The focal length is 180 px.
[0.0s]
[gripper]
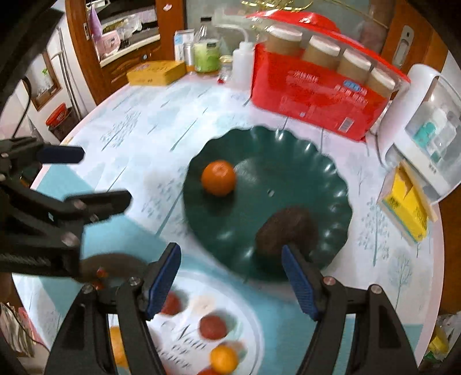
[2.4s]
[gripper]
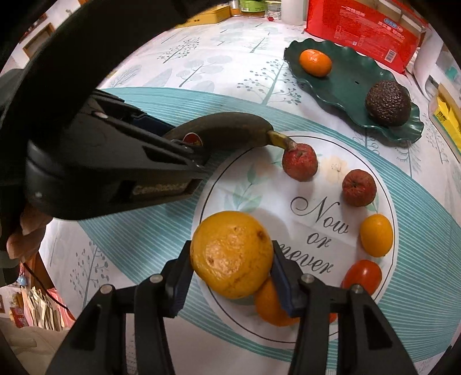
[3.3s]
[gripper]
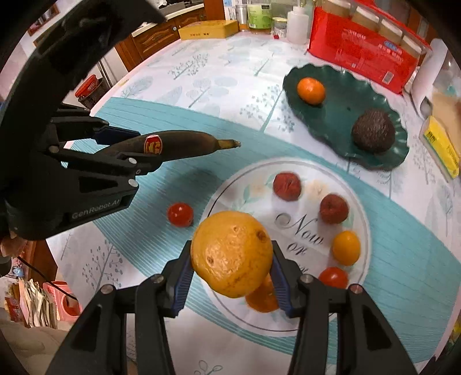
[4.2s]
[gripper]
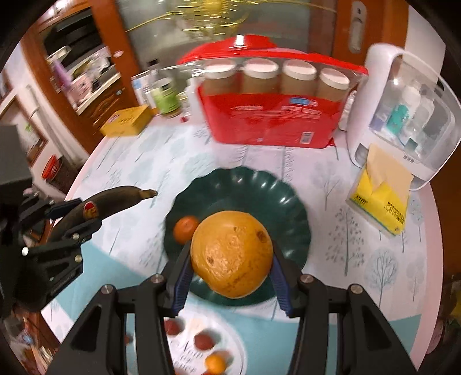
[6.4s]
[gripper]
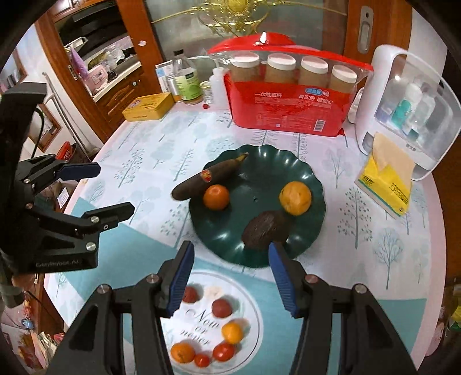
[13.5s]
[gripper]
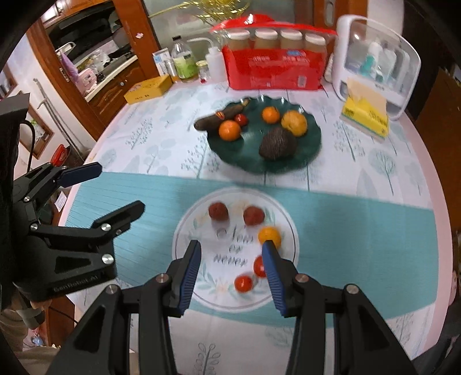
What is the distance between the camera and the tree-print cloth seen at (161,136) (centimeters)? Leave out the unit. 41.2
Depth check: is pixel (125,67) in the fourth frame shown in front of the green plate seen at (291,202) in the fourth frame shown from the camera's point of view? No
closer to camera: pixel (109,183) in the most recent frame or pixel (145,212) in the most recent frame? pixel (145,212) in the most recent frame
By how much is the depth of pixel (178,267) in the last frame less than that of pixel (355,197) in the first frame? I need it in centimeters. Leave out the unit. 16.5
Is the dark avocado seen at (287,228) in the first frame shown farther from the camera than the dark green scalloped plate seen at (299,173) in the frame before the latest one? No
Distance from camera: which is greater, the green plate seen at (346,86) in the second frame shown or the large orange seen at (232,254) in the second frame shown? green plate
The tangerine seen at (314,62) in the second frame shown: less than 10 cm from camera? No
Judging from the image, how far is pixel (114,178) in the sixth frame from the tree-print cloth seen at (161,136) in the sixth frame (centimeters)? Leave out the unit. 16.5
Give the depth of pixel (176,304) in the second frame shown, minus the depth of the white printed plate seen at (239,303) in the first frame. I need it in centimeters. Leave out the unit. -11.4
